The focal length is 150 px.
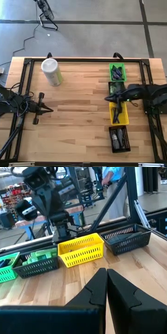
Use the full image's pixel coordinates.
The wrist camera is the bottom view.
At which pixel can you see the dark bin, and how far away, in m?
[38,259], 0.521 m

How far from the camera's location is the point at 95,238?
1.891 feet

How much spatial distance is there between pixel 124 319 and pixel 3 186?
527.8 cm

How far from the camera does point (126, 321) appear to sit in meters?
0.062

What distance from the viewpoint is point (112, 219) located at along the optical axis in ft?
2.708

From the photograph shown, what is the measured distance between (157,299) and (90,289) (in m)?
0.285

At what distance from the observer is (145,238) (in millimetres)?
491

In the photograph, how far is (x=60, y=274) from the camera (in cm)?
48.4

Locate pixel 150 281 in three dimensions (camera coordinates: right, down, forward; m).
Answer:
(0.163, 0.075, 0.351)

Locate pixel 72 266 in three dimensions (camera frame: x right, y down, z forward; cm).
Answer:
(-3.6, 5.5, 50.9)

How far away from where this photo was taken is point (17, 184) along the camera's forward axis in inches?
175.03

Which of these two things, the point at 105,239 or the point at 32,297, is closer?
the point at 32,297

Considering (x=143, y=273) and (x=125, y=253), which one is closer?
(x=143, y=273)

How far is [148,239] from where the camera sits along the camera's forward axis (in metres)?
0.497

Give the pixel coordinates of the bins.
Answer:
(82, 251)

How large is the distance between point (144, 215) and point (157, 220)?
0.118 meters

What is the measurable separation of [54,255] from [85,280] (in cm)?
16.0

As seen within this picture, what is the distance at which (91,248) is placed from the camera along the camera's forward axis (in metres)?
0.485
